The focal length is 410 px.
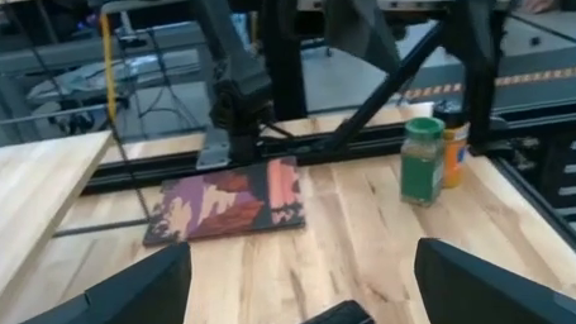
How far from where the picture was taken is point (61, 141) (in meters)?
0.501

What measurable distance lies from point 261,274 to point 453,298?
0.393m

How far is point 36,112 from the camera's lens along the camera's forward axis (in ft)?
9.080

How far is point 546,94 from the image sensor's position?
2493 millimetres

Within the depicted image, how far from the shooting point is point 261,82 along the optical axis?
2.005ft

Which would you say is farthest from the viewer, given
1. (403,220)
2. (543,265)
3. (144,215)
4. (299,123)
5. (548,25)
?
(548,25)

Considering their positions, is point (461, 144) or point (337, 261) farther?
point (461, 144)

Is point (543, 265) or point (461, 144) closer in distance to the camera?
point (543, 265)

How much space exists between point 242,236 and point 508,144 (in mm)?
437

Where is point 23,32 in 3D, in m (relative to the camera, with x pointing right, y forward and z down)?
(-1.590, 2.429, -0.779)

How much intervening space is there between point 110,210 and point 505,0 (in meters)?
0.565

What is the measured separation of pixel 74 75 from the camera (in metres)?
2.381

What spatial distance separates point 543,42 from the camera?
10.809 ft

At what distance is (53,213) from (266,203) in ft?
0.908

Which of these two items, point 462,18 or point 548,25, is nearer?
point 462,18

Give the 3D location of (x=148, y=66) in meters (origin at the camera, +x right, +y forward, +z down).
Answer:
(-0.776, 2.280, -0.529)

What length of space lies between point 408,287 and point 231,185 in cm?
30.2

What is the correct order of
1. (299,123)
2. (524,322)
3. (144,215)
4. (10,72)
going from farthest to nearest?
1. (10,72)
2. (299,123)
3. (144,215)
4. (524,322)

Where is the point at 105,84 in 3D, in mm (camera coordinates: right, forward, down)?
(-1028, 2291, -437)

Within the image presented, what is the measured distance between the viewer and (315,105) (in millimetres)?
2856

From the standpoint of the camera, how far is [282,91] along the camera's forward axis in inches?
40.17

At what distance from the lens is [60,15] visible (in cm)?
272.3

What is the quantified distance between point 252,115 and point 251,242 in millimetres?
210
